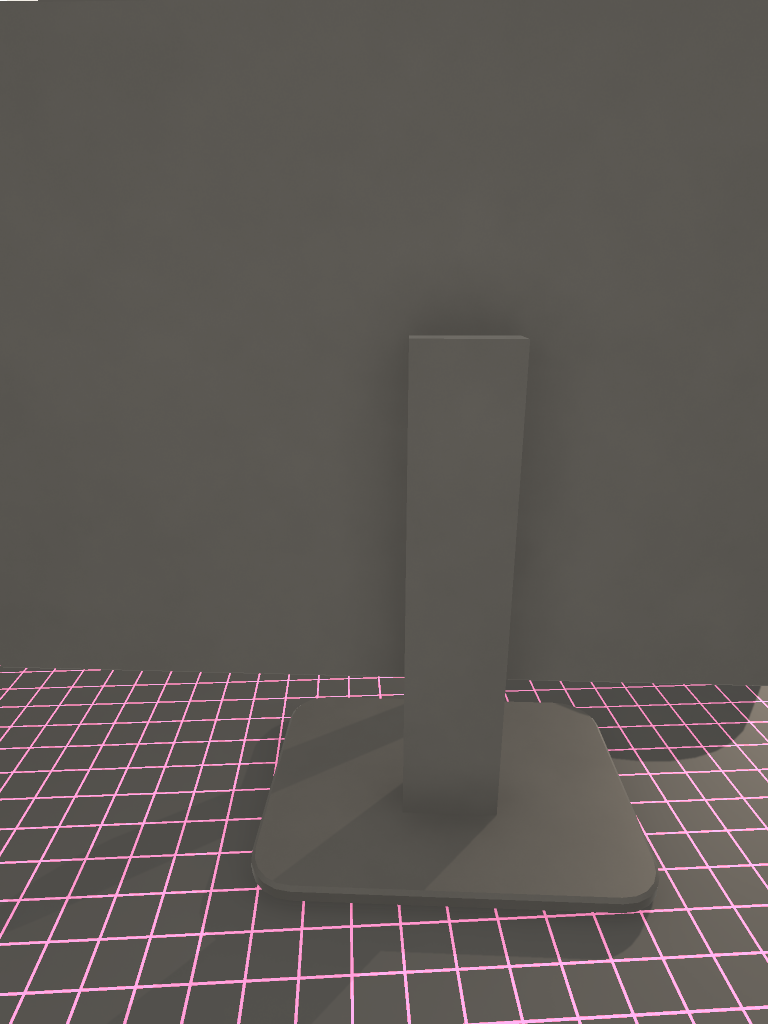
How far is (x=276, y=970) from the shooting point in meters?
0.30

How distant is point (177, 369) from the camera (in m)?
0.33

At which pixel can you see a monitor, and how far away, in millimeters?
[270, 398], 337 millimeters

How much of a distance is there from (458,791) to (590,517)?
17.5 centimetres

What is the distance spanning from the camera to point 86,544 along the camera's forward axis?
0.37 metres

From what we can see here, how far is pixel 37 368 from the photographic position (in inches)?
13.26

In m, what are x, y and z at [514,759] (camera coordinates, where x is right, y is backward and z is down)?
(0.086, -0.428, 0.162)

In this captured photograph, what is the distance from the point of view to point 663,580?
360 millimetres

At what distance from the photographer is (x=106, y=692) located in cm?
51.6

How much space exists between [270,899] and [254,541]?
18.7 cm

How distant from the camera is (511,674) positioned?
0.38m

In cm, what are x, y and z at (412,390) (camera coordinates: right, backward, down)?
(1.3, -30.6, -5.7)

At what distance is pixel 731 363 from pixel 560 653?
0.585ft

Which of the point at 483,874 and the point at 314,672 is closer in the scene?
the point at 483,874

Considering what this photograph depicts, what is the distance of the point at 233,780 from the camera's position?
42.4 cm

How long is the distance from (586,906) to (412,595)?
0.588 ft

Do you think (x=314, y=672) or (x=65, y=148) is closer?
(x=65, y=148)

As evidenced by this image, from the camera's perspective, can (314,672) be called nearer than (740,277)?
No
